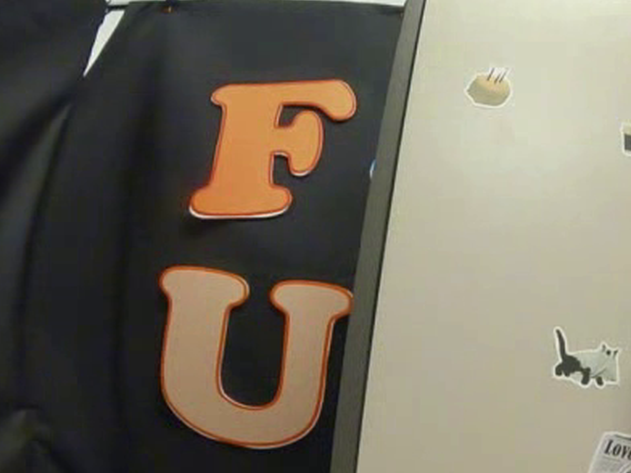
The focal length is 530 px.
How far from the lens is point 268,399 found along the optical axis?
0.801 m

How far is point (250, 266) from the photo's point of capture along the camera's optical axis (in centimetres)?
85.1

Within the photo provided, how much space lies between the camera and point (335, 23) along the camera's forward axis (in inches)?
39.47

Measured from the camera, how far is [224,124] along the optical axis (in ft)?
3.070

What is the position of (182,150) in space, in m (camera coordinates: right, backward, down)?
(-0.254, -0.934, -0.180)

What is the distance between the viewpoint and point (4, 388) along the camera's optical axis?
0.694m

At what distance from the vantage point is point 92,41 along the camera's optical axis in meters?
0.969

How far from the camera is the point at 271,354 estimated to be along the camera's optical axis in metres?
0.812

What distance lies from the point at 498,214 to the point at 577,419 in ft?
0.597

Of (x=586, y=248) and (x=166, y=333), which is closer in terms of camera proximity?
(x=586, y=248)

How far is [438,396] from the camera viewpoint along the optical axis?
0.331 meters

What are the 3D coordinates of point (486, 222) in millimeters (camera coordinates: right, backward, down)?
(125, -361, -12)

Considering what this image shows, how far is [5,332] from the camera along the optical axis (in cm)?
72.0

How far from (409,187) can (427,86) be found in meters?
0.109

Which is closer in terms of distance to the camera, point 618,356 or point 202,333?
point 618,356

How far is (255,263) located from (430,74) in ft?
1.711

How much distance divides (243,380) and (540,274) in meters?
0.598

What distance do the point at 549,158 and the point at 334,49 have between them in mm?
712

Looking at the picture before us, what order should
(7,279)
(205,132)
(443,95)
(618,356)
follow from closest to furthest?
(618,356)
(443,95)
(7,279)
(205,132)

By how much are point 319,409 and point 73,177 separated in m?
0.627

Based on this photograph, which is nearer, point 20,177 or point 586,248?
point 586,248

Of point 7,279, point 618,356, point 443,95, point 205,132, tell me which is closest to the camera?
point 618,356

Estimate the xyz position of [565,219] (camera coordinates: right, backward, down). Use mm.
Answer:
(186, -353, -15)
